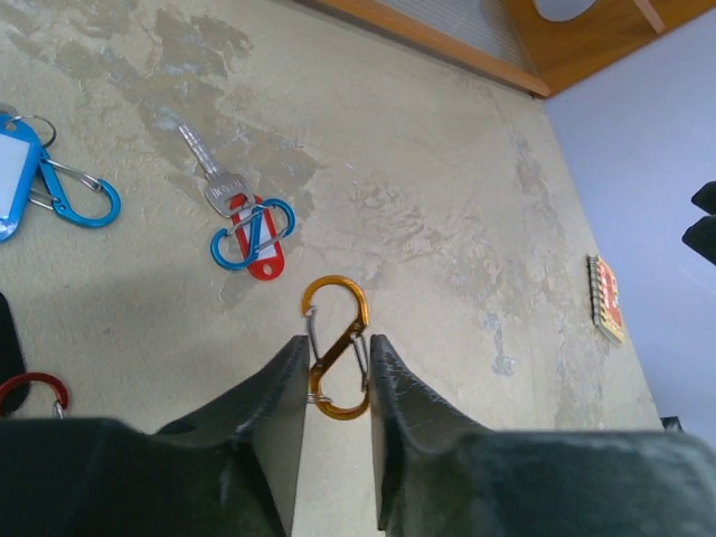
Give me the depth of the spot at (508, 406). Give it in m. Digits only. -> 0.360
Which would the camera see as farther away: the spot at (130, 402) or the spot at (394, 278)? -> spot at (394, 278)
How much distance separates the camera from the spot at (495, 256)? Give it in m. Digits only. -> 0.411
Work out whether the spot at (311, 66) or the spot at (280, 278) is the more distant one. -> spot at (311, 66)
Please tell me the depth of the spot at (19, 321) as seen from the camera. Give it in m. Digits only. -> 0.156
